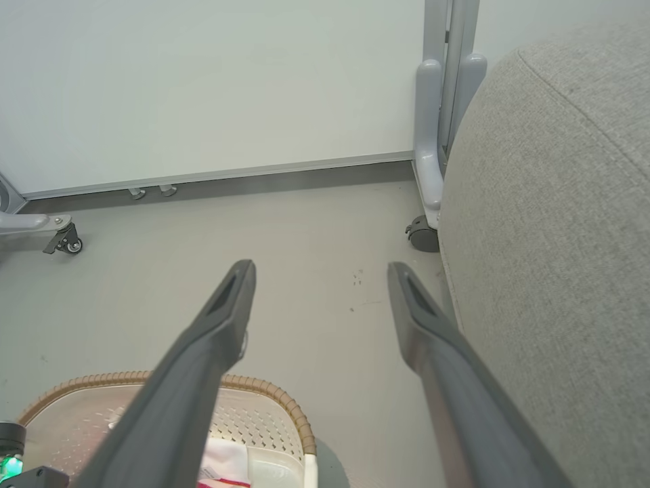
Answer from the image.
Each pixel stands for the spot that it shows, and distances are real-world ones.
Input: Find the distance between the point at (475, 235) and the point at (97, 282). Answer in a sentence.
Output: distance from the point at (475, 235) to the point at (97, 282) is roughly 67.6 centimeters
Input: What is the distance between the camera and the point at (71, 169)? Answer in a sentence.
Output: The distance between the lens and the point at (71, 169) is 71.5 centimeters.
Input: How far off is the point at (97, 282) from whoever took this picture? Answer in a sentence.
Output: Measured from the camera, the point at (97, 282) is 62.9 centimeters away.
Input: closer to camera: the point at (31, 367) or the point at (475, 235)? Answer in a sentence.
Output: Between the point at (31, 367) and the point at (475, 235), the lens is nearest to the point at (475, 235).
Input: whats closer to the camera the point at (380, 32) or the point at (223, 242)
Answer in a sentence.
Output: In this photo, of the point at (380, 32) and the point at (223, 242), the one closer to the camera is the point at (380, 32).
Input: Calculate the distance from the point at (380, 32) to the point at (607, 103). Answer in a sentence.
Output: In the real scene, the point at (380, 32) and the point at (607, 103) are separated by 41.0 centimeters, point to point.
Input: How much is the distance from the point at (71, 169) to the point at (223, 242)? Answer in a sentence.
Output: In the real scene, the point at (71, 169) and the point at (223, 242) are separated by 41.2 centimeters, point to point.
Input: distance from camera to the point at (607, 103)? Answer in a sentence.
Output: The camera sees the point at (607, 103) at a depth of 18.9 centimeters.
